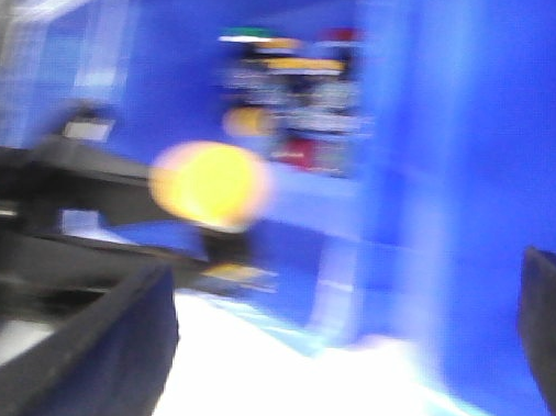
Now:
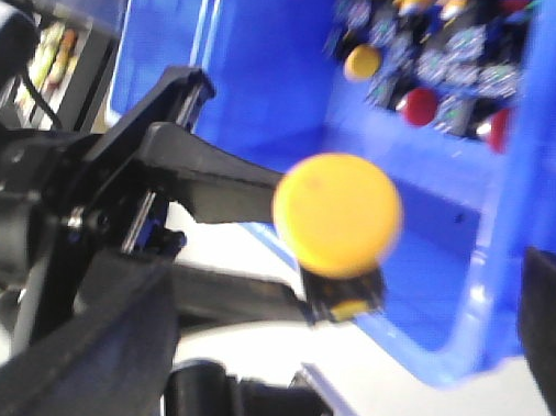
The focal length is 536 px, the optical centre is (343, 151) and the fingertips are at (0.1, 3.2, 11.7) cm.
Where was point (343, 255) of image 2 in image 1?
[229, 214]
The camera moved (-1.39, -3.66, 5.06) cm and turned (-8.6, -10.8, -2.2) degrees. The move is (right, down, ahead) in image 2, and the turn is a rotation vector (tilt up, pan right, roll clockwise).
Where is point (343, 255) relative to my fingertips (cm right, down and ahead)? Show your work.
Same point in image 1: (229, 214)
Lens distortion: small
Without the rotation = (229, 214) rotated by (8.6, 10.8, 2.2) degrees = (331, 130)
Parallax in y = 130 - 255 = -125 px
Pixels from centre = 130 - 151 = -21 px
Depth = (focal length * move down - pixels from centre * move ahead) / parallax = (536 * (-3.66) - (-21) * 5.06) / (-125) = (-1961.76 - (-106.26)) / (-125) = -1855.5 / (-125) = 14.8 cm
Right of the camera = (x - centre x) * depth / focal length = (343 - 343) * 14.8 / 536 = 0.0 cm
Down from the camera = (y - centre y) * depth / focal length = (255 - 151) * 14.8 / 536 = 2.9 cm
From the fingertips = (right, down, depth) - fingertips = (0.0, 2.9, 14.8) - (0.1, 3.2, 11.7) = (-0.1, -0.3, 3.1) cm
Between the fingers? no
